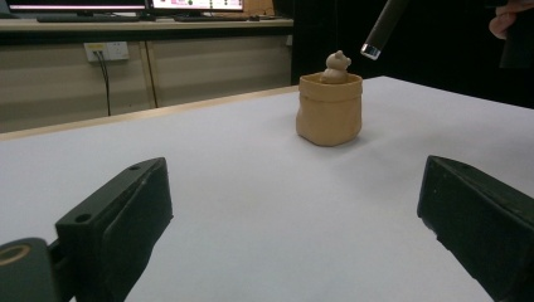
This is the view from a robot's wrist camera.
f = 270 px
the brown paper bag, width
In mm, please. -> About 74 millimeters.
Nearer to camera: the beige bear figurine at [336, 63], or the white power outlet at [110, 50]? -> The beige bear figurine.
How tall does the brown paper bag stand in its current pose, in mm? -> About 75 millimeters.
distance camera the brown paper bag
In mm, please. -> About 315 millimeters.
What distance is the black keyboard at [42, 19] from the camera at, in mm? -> About 1212 millimeters.
